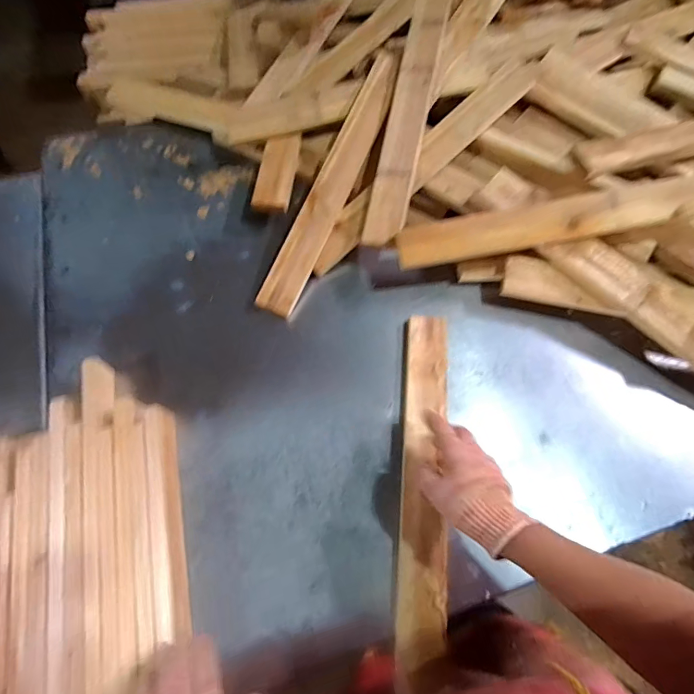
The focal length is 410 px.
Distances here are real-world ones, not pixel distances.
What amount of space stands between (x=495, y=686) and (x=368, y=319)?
500 millimetres

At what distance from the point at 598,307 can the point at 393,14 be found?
0.725 metres

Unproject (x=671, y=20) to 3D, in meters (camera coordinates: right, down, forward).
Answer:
(0.784, -0.790, 0.981)

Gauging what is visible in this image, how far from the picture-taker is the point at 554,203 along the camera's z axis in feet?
2.097

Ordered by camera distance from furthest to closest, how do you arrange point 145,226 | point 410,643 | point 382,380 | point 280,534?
point 145,226, point 382,380, point 280,534, point 410,643

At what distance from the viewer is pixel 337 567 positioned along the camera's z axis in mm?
541

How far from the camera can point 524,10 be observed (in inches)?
36.38

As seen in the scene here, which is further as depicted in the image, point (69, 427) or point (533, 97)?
point (533, 97)

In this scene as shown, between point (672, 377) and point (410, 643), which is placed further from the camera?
point (672, 377)

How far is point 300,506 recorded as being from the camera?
0.568 m

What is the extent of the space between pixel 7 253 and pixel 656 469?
111.6cm

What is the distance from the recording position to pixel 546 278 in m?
0.661

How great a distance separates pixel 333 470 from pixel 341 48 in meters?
0.829

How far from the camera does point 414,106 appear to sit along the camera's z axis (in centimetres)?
70.1

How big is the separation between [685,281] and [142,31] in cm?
151.0

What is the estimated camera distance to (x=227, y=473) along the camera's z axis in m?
0.577

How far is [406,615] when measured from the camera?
0.505 metres

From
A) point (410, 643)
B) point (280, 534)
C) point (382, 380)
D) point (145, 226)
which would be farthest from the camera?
point (145, 226)

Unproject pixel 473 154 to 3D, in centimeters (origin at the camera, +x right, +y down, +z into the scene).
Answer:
(23.1, -35.3, 74.6)

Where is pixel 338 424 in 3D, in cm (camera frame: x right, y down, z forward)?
(-1.3, 11.8, 62.1)

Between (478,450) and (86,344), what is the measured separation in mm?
605

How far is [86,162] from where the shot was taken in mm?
812

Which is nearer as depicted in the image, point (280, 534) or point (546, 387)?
point (280, 534)
